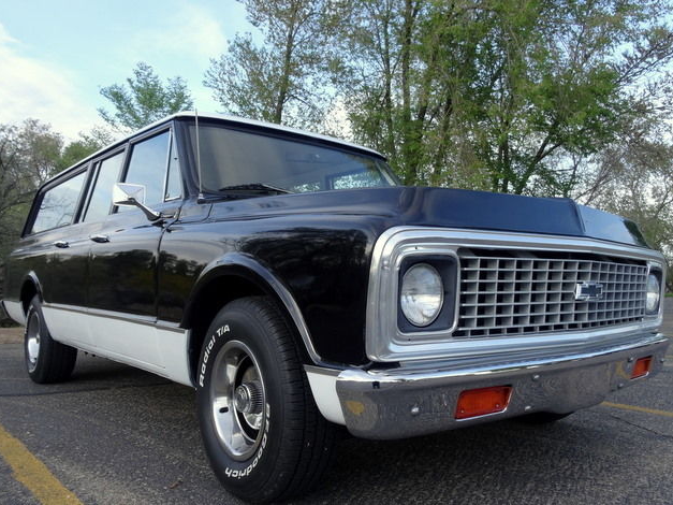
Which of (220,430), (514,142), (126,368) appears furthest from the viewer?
(514,142)

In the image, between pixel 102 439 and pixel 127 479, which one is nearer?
pixel 127 479

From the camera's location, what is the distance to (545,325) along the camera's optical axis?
230 cm

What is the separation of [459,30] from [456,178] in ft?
11.6

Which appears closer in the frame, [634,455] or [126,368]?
[634,455]

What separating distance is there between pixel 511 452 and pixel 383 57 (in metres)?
13.9

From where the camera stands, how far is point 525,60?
1304 centimetres

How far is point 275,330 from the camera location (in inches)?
84.9

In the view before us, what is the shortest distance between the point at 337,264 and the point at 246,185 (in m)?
1.32

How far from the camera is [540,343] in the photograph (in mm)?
2251

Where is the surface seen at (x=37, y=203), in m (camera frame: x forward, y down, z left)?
(5.98, -0.52, 3.16)

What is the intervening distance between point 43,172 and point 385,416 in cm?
4316

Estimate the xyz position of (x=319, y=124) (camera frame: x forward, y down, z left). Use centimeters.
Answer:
(1603, -363, 49)

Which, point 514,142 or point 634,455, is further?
point 514,142

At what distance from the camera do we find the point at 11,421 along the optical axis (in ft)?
11.6

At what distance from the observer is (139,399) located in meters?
4.17

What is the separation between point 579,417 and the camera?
3721 mm

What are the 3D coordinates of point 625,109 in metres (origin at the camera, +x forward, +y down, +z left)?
(14.56, -3.68, -7.42)

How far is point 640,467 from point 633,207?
4135cm

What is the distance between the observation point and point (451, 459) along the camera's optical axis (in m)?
2.81

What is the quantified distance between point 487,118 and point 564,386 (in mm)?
12603

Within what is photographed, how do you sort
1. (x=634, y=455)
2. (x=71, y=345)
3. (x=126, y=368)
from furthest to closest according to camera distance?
(x=126, y=368), (x=71, y=345), (x=634, y=455)

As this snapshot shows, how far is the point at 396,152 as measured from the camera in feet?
49.0
